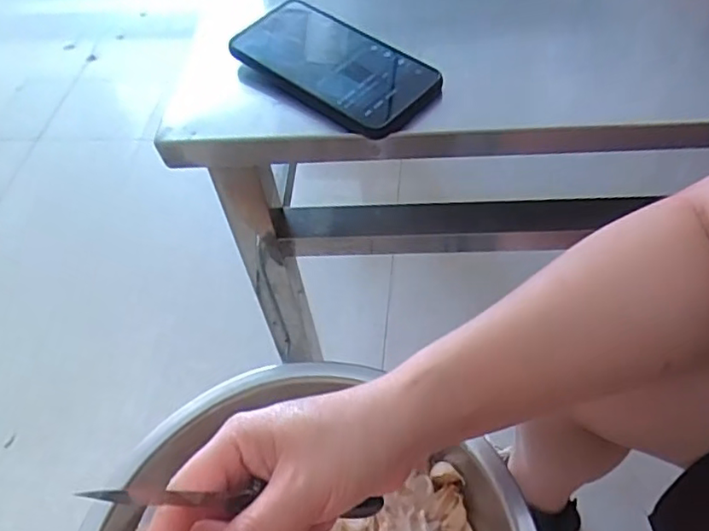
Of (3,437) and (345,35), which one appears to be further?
(3,437)

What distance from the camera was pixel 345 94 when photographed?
41.3 centimetres

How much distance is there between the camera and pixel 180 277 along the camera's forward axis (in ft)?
3.295

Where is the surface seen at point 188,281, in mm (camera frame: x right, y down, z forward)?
(-274, 26, 1002)

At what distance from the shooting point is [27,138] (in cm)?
140.5

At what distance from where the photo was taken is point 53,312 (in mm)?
1050

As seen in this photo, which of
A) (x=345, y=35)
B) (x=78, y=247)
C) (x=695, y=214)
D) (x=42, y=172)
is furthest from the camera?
(x=42, y=172)

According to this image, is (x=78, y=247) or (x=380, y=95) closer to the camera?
(x=380, y=95)

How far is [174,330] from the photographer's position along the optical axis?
3.224 ft

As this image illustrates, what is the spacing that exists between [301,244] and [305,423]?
10.96 inches

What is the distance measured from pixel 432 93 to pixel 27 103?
1.435 m

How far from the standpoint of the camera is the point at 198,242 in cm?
100.7

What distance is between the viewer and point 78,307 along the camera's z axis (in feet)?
3.413

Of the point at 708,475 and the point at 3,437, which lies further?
the point at 3,437

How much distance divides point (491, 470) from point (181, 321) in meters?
0.694

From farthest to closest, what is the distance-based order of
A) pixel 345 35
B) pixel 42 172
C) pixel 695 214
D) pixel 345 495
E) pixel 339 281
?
pixel 42 172
pixel 339 281
pixel 345 35
pixel 695 214
pixel 345 495

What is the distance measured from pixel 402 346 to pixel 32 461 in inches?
22.92

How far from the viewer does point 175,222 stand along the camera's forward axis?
102.7 centimetres

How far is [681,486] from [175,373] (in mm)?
760

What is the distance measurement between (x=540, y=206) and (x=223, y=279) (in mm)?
600

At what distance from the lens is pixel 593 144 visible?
400mm

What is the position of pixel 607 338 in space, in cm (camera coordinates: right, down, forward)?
(13.0, 3.8, 30.7)

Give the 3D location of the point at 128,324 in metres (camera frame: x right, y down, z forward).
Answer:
(-0.368, 0.097, 0.995)
